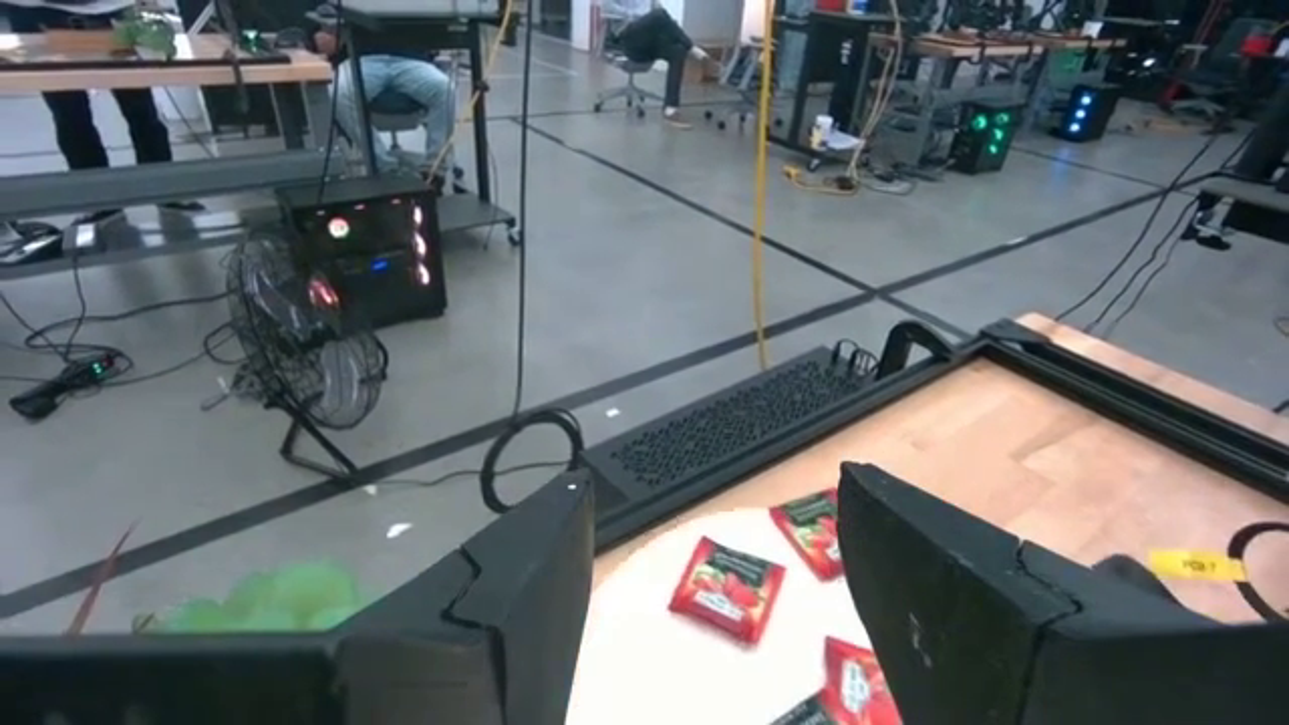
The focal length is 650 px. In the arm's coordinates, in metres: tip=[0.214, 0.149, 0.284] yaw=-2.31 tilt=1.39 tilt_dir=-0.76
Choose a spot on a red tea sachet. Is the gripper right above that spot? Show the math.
Red tea sachet: at (856, 693)
Spot straight below the gripper: below the picture
Error right in the picture ≈ 0.144 m
Error up in the picture ≈ 0.151 m
Picture right, in the arm's axes = (cos(yaw), sin(yaw)) = (cos(-2.31), sin(-2.31)) = (-0.674, -0.739)
Picture up, in the arm's axes = (-sin(yaw), cos(yaw)) = (0.739, -0.674)
Move = error right × picture right + error up × picture up = 0.144 × (-0.674, -0.739) + 0.151 × (0.739, -0.674) = (0.015, -0.208) m
Goal = tip + move = (0.214, 0.149) + (0.015, -0.208) = (0.229, -0.059) m
Length of the move = √(0.015² + (-0.208)²) = 0.209 m
Lined up (within 0.02 m)? 0.209 ≥ 0.02, so no
